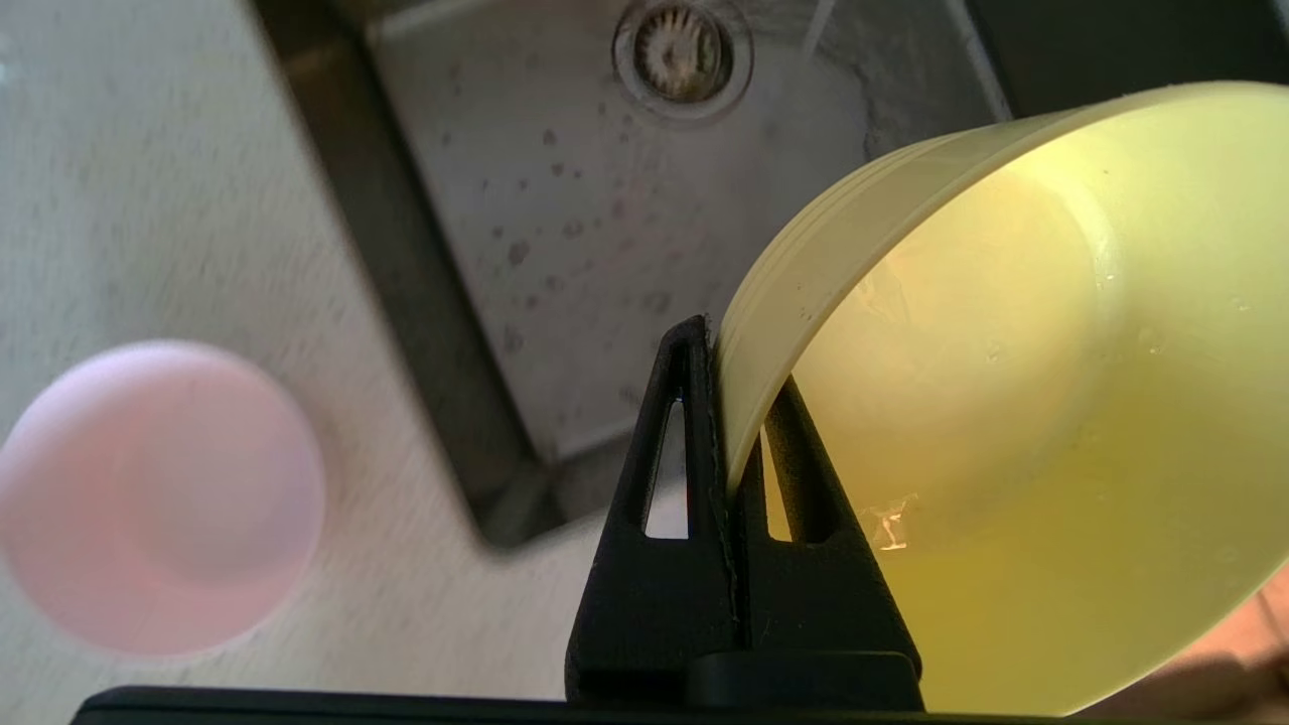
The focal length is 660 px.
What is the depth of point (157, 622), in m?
0.254
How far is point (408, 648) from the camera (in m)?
0.298
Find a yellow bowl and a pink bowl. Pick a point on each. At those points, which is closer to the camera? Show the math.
Yellow bowl: at (1006, 422), depth ≈ 18.0 cm
Pink bowl: at (151, 498), depth ≈ 28.4 cm
Depths: 18.0 < 28.4
Closer to the camera: yellow bowl
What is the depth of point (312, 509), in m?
0.266
